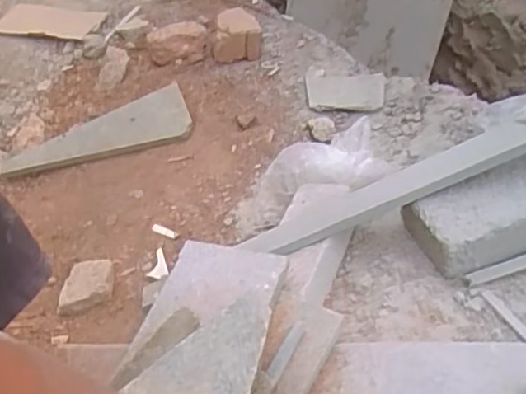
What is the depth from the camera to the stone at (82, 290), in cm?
72.5
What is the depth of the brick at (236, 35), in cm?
110.0
